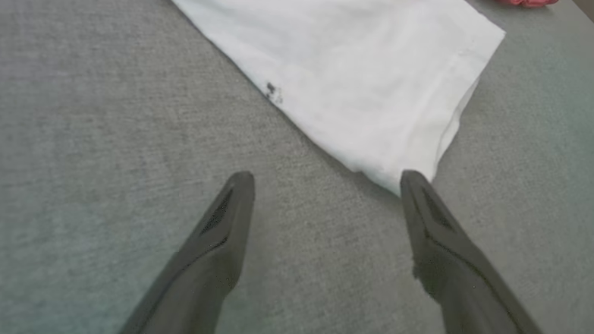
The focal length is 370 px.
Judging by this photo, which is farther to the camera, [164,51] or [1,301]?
[164,51]

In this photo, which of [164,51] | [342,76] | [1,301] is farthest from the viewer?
[342,76]

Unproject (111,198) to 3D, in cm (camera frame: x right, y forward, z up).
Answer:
(-4.6, 9.6, -0.8)

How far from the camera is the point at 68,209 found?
91 millimetres

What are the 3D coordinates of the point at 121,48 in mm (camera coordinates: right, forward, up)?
(-53, 115, 36)

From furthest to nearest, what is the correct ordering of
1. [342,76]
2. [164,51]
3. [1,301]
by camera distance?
[342,76], [164,51], [1,301]

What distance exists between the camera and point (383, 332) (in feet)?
0.380

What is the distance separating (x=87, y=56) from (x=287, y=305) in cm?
9.2

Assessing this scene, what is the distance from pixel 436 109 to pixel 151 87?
111mm

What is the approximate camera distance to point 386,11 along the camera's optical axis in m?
0.172

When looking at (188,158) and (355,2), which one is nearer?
(188,158)

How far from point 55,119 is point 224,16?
0.069 metres

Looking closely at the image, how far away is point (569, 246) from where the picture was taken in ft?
0.543

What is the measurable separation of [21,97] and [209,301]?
7.2 centimetres

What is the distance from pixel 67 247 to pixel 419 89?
0.447 ft

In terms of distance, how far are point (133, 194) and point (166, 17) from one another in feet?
0.215

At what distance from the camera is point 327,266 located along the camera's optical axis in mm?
115

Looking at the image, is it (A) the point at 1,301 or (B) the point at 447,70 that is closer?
(A) the point at 1,301

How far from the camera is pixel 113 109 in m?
0.105

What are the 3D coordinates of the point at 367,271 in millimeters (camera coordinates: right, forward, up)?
(23, 121, -34)

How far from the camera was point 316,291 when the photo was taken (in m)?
0.111

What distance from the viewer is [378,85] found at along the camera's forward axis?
152mm

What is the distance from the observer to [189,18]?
132mm
